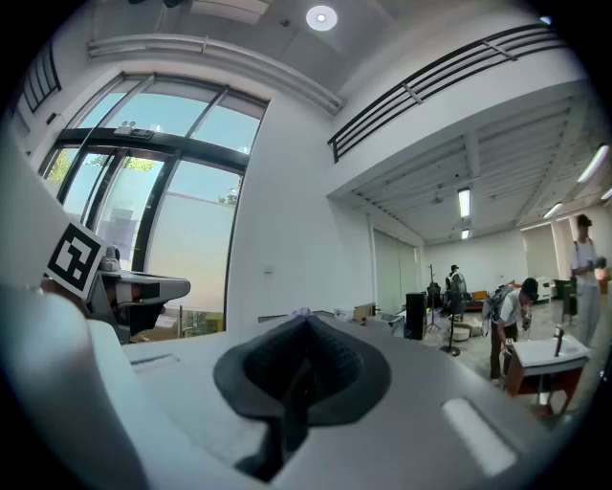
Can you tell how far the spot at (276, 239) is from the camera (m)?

Looks like 1.552 m.

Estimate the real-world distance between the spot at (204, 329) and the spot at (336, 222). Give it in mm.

roughly 2181 mm

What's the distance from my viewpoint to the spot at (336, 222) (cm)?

Its depth is about 214.4 cm.

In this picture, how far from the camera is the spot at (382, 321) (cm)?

Roughly 185.2 cm.

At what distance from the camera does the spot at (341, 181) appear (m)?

I'd estimate 1.878 m.

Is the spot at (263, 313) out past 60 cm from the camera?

yes

